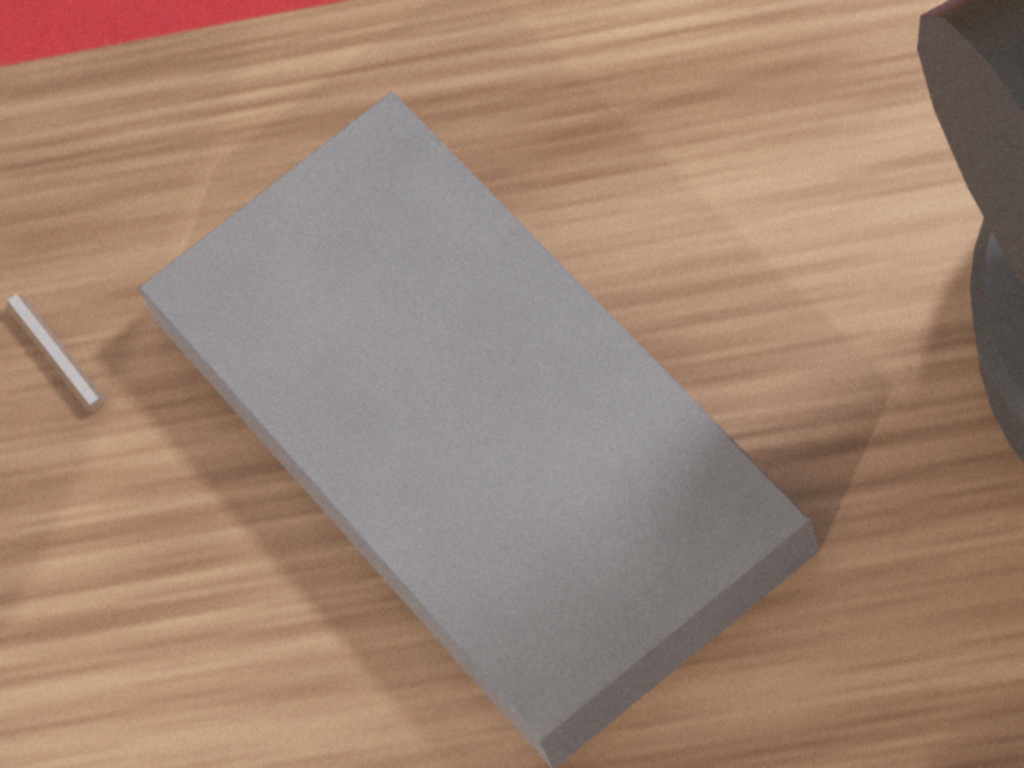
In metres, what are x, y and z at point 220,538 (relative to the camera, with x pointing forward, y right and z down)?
(1.007, -0.080, 0.042)

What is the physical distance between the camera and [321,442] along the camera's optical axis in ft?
3.245

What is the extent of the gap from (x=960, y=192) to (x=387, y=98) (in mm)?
163

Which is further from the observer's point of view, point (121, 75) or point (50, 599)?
point (121, 75)

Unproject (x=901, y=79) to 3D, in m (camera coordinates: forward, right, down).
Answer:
(1.034, 0.110, -0.086)

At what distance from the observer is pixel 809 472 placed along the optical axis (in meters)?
0.983

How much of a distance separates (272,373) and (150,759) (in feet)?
0.361

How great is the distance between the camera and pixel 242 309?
3.322ft

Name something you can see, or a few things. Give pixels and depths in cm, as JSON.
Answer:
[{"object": "box", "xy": [479, 427], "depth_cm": 98.2}]

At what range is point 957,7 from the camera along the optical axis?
2.802 ft

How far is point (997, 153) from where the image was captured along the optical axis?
868 mm

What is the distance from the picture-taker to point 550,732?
3.082ft

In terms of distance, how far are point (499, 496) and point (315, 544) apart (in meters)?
0.059

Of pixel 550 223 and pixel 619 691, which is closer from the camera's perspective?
pixel 619 691

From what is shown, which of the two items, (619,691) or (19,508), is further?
(19,508)

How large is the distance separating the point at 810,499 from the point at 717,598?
0.047 metres

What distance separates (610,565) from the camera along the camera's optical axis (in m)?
0.957

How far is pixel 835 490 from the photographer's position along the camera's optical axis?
0.980 m
